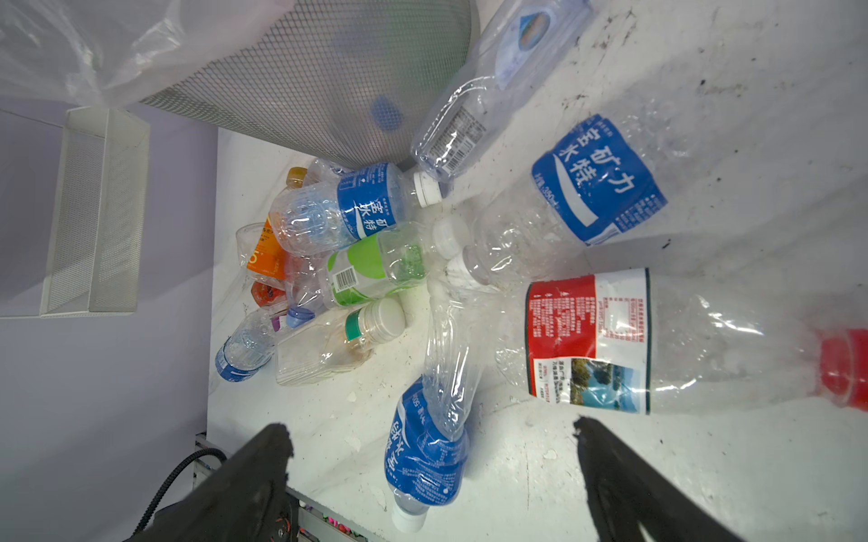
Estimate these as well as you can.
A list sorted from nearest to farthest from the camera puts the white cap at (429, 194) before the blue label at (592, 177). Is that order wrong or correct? Wrong.
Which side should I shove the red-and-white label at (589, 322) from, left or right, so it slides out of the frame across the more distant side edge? Right.
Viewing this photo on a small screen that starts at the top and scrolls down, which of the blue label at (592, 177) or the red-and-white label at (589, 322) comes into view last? The red-and-white label.
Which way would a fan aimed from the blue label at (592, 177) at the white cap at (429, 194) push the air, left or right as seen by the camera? Left.
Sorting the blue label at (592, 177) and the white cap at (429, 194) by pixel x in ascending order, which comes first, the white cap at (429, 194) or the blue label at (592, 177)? The white cap.
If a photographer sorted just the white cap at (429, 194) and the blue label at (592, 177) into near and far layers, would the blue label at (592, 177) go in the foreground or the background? The foreground.
